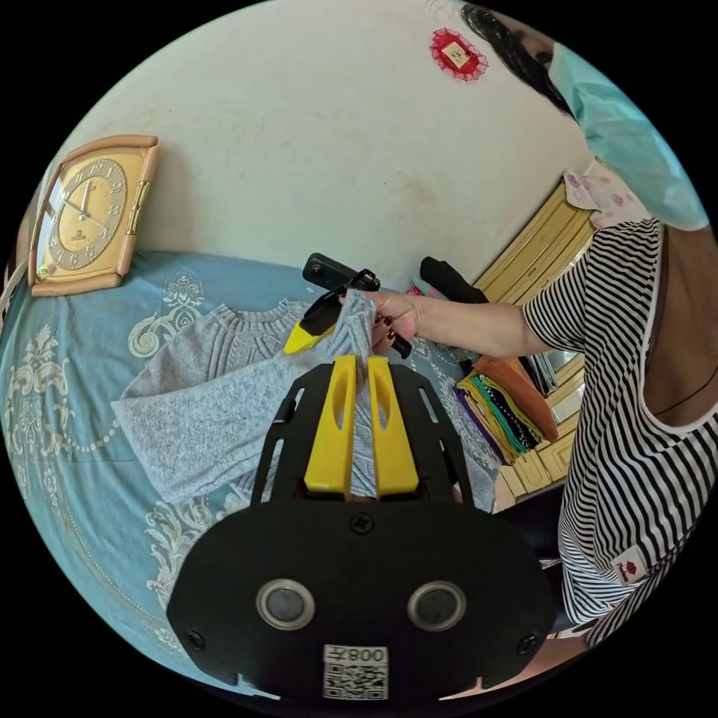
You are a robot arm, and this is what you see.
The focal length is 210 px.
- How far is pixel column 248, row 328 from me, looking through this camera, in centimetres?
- Its depth is about 42.7 cm.
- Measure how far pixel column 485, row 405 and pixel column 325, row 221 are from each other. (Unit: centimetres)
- Somewhere around 92.0 cm.
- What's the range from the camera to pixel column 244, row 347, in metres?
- It's 0.398 m away.
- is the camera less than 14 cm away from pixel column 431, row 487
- Yes
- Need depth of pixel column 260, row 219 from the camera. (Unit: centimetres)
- Approximately 51.8 cm.
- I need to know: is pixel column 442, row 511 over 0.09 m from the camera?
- No
